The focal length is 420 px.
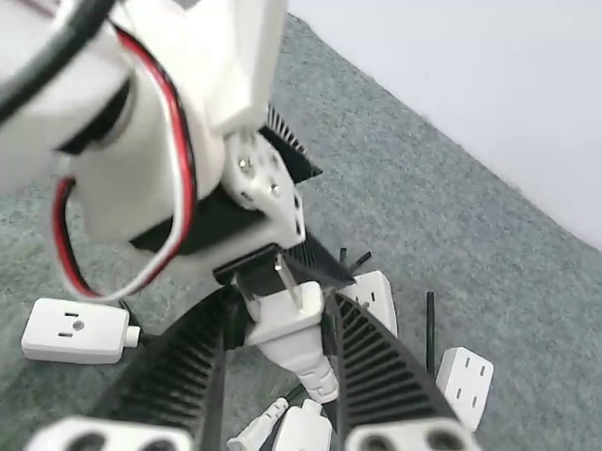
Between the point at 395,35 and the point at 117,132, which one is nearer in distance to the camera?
the point at 117,132

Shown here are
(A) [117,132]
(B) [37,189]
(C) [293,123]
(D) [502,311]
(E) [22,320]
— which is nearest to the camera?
(A) [117,132]

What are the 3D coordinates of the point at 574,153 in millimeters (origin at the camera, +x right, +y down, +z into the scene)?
(248, -68, 400)

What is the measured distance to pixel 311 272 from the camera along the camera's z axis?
0.458 ft

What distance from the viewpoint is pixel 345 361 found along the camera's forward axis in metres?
0.096

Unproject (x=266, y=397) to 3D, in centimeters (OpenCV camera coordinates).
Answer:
(-2.7, 10.5, 25.9)

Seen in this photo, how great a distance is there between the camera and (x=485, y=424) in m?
0.294

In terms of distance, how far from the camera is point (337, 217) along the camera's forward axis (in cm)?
35.3

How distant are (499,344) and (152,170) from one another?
324 mm

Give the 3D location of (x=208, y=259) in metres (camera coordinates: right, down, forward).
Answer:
(-0.029, 0.009, 0.119)

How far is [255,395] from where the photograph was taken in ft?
0.846

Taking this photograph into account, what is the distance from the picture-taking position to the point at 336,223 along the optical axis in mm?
350

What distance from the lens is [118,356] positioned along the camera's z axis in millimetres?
237

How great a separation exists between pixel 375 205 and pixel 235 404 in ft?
0.665

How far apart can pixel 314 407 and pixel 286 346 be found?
0.145 metres

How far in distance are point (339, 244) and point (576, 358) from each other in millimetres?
217

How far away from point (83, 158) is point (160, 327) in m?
0.199

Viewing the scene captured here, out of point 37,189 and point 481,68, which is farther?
point 481,68

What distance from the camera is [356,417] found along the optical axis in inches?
3.18

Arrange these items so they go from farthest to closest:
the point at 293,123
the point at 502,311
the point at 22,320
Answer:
the point at 293,123 > the point at 502,311 > the point at 22,320

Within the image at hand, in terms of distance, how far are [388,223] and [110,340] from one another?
232 millimetres

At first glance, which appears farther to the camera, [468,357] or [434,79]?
[434,79]

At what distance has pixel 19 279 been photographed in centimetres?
25.4
